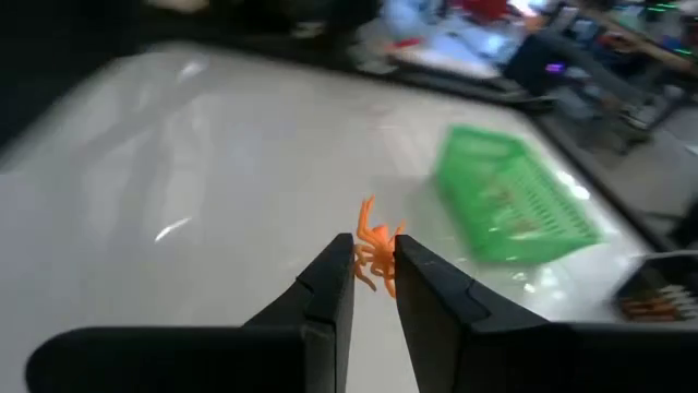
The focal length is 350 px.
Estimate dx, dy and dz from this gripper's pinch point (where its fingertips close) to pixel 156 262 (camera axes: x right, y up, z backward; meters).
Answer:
(-0.131, -0.024, -0.116)

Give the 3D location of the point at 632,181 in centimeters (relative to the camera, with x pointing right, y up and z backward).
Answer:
(208.1, 10.2, -256.3)

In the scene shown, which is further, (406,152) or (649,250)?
(649,250)

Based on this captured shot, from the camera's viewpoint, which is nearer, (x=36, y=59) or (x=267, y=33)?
(x=36, y=59)

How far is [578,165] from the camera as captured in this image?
0.549 metres

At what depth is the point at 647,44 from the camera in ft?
8.583

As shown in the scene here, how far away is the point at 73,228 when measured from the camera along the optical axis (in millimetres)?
221

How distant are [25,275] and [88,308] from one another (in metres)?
0.040

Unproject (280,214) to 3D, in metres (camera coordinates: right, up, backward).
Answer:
(-0.053, -0.015, -0.288)

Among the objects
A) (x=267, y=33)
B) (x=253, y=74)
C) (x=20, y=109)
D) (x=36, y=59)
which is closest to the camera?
(x=20, y=109)

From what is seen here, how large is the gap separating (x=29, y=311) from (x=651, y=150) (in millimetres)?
3603

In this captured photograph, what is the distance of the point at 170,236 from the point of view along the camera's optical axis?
0.240m

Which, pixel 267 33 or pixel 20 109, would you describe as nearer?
pixel 20 109

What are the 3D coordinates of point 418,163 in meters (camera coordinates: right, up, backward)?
(0.083, 0.037, -0.410)

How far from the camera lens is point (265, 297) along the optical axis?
23.3 cm

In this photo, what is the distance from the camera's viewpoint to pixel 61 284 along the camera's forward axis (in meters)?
0.197

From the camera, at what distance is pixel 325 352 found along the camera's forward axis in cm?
4.6

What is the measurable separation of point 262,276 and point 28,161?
180 mm

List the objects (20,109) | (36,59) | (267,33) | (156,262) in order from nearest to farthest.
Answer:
(156,262) < (20,109) < (36,59) < (267,33)

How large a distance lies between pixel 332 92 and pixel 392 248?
0.391m

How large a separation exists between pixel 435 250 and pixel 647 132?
3.460 meters

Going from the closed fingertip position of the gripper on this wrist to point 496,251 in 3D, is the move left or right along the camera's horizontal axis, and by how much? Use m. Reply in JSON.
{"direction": "right", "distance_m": 0.122}

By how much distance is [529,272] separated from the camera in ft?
1.125

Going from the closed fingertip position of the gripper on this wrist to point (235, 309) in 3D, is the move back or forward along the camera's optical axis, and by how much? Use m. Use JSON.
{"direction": "forward", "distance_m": 0.112}

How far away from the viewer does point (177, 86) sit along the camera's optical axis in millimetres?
358

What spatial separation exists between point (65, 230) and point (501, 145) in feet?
1.338

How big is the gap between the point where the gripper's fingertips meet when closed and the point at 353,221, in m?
0.202
